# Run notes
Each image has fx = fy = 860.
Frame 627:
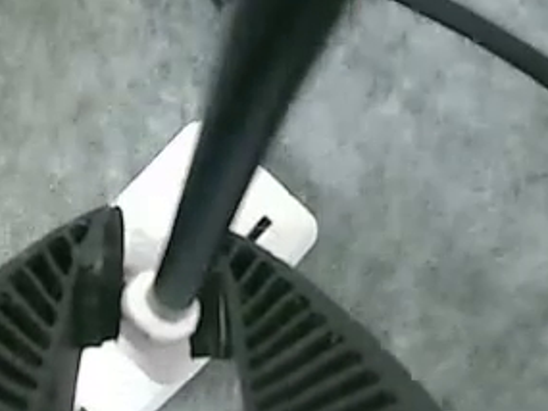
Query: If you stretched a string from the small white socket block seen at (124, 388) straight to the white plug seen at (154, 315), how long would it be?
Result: 4.1 cm
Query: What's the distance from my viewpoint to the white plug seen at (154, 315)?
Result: 12.0 cm
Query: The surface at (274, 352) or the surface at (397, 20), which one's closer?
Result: The surface at (274, 352)
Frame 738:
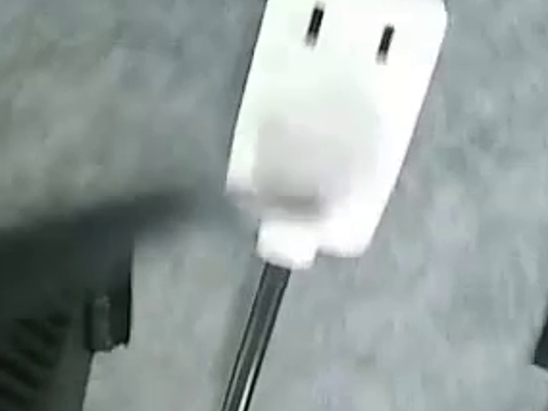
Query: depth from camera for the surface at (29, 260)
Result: 18.4 cm
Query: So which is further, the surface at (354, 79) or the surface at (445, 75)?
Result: The surface at (445, 75)
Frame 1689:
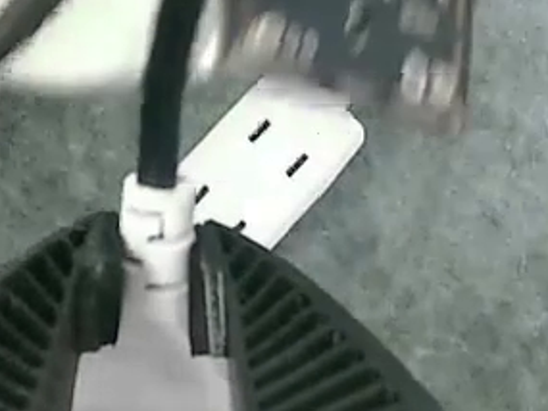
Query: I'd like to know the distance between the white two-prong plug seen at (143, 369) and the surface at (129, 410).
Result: 0.7 cm
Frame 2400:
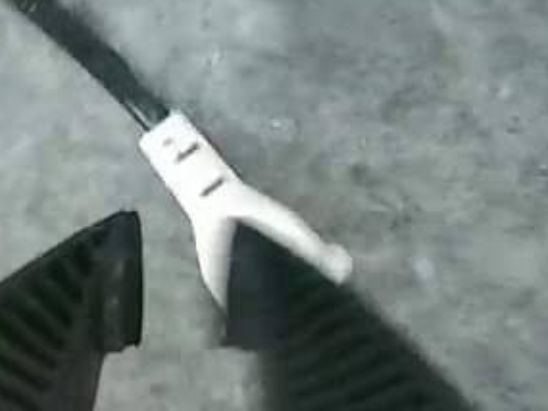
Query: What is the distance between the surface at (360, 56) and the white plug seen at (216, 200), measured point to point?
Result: 3.4 cm
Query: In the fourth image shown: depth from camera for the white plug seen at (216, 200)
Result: 14.0 cm
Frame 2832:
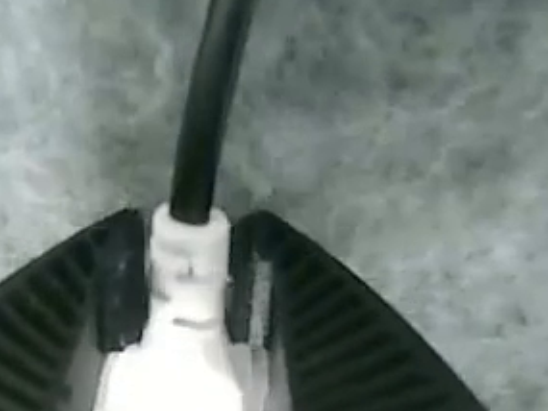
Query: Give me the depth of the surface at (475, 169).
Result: 11.9 cm
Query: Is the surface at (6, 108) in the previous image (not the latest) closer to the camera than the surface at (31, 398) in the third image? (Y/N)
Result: N
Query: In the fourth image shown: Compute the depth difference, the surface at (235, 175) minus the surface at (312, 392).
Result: 5.1 cm
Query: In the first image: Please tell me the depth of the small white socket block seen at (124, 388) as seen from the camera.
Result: 15.6 cm
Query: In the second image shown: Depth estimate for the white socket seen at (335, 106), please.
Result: 14.8 cm
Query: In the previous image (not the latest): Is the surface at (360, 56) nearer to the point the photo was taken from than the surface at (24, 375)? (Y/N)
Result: N
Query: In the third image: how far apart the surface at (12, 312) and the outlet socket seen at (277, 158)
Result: 11.3 cm
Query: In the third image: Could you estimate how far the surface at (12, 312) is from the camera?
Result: 10.5 cm
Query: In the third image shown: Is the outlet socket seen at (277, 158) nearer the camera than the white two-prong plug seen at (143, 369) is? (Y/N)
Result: N
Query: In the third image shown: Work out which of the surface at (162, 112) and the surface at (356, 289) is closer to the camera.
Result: The surface at (162, 112)
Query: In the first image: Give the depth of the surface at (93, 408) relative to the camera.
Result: 15.9 cm
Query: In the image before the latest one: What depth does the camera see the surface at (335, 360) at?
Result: 10.4 cm
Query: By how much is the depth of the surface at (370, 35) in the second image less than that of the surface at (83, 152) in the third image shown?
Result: 7.8 cm
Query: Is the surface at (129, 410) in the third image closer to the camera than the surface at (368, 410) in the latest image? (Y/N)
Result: N
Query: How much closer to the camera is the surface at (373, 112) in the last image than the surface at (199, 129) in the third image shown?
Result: 11.3 cm
